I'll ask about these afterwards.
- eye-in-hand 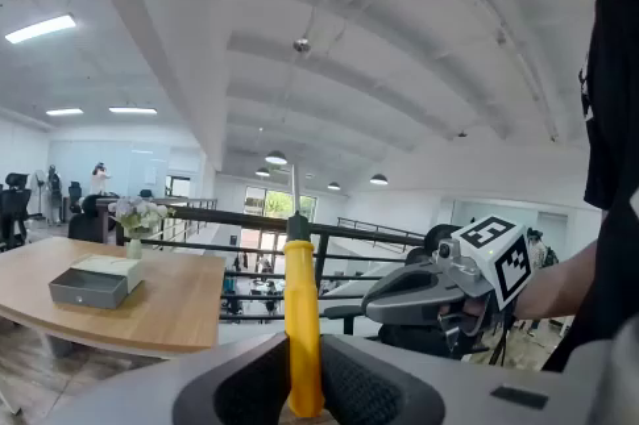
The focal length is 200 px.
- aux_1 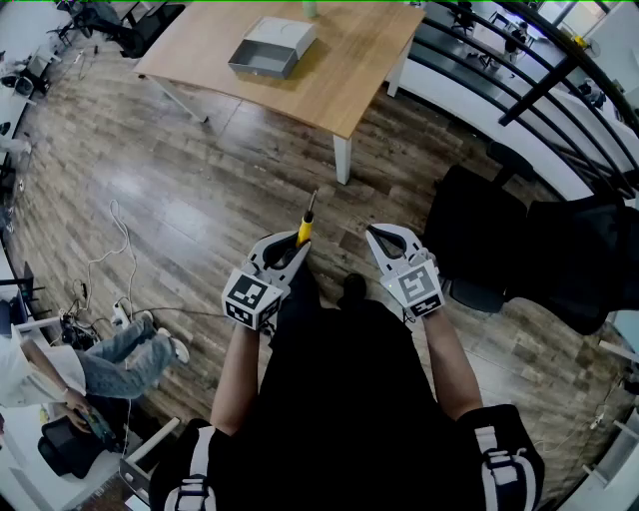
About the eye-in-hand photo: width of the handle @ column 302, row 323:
19 millimetres
